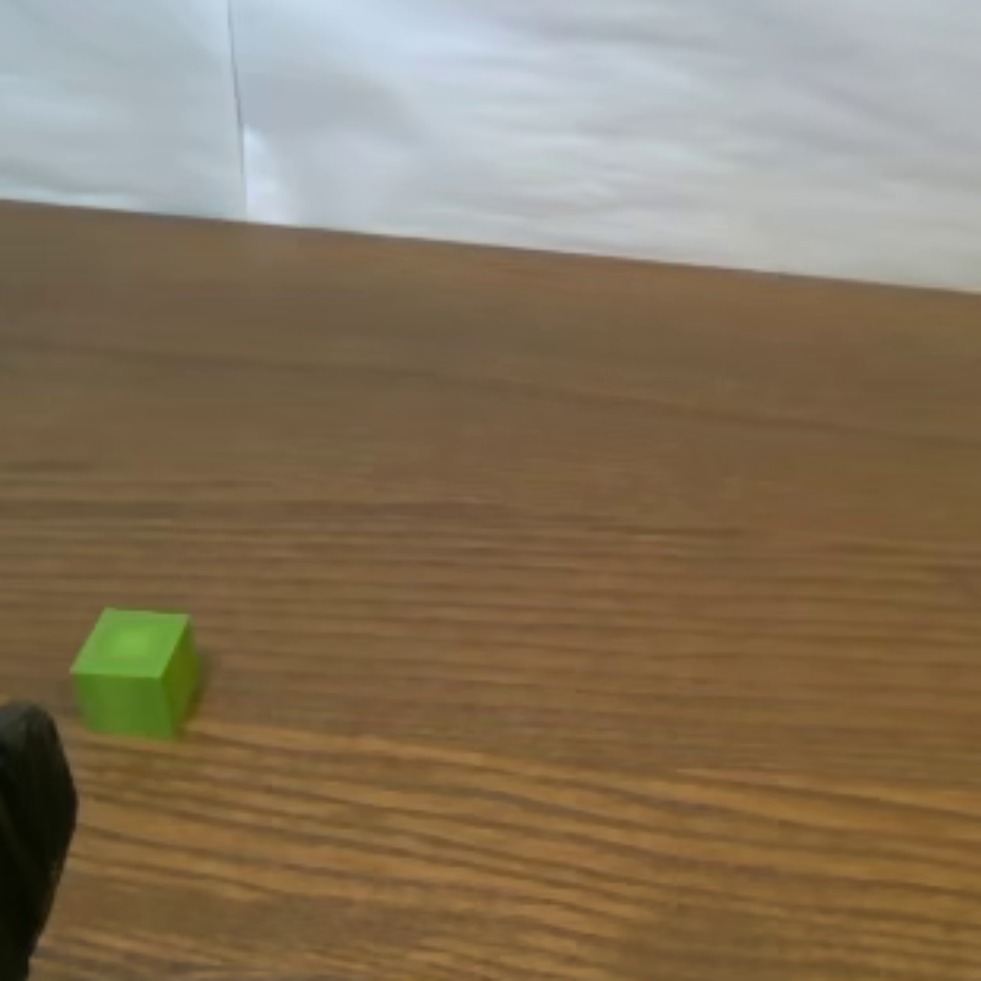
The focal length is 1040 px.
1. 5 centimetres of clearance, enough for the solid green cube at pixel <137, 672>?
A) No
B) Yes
B
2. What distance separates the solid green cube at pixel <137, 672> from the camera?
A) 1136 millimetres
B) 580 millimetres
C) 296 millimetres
C
